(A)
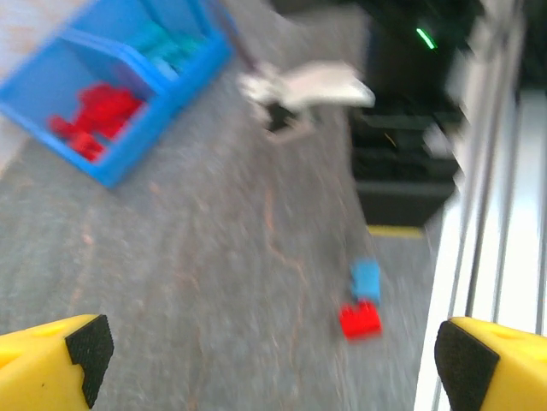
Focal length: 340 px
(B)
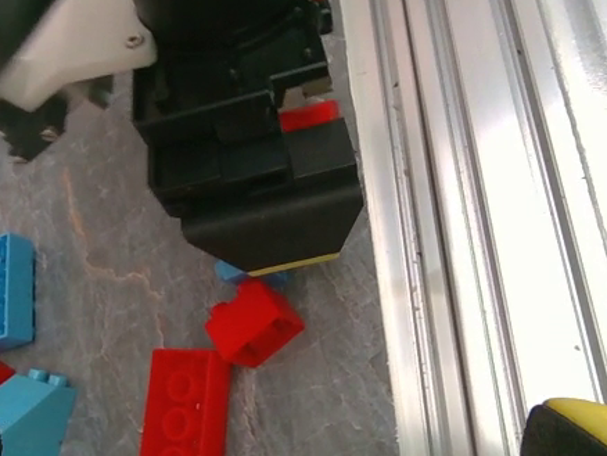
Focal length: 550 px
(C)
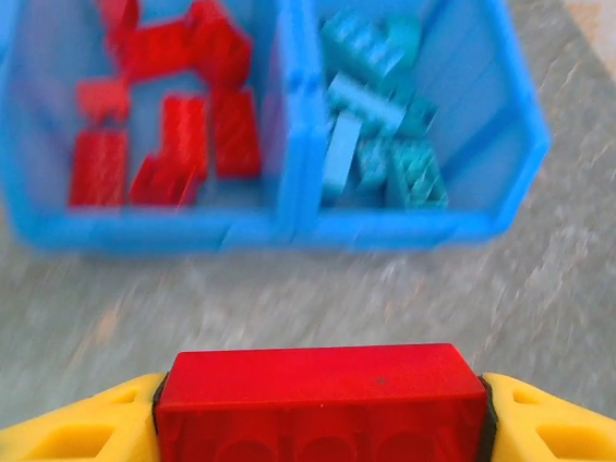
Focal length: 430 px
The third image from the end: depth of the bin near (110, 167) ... 44.0 centimeters.
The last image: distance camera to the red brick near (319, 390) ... 7.2 centimeters.
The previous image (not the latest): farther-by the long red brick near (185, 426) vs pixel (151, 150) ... 7.0 centimeters.
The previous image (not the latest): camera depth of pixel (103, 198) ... 32.1 centimeters.
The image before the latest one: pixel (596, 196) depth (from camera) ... 22.9 centimeters.
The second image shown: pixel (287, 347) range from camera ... 25.1 centimeters.
